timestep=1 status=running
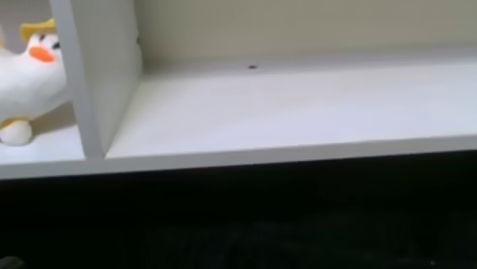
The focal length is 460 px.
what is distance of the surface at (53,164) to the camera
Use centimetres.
31.8
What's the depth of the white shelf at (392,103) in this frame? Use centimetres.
37.2
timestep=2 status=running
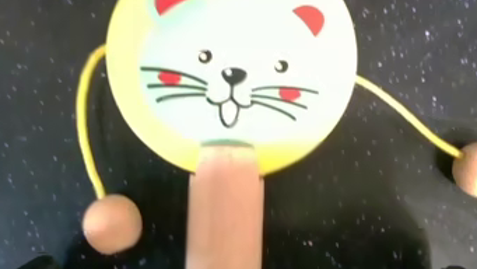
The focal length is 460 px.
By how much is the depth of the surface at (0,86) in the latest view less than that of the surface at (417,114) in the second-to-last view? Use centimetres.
25.2
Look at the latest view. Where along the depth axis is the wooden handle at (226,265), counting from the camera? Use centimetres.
8.6
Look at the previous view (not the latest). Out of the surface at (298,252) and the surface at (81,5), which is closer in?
surface at (81,5)
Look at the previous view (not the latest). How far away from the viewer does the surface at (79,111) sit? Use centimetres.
30.4
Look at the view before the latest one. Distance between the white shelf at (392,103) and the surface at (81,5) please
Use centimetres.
24.5
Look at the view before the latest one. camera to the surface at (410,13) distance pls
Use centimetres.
46.7
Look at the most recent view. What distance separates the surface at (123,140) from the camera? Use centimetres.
9.9
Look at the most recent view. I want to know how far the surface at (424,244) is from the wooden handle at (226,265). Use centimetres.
4.7
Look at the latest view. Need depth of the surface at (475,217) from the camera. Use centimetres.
10.3
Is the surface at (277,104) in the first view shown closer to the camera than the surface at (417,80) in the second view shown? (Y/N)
N
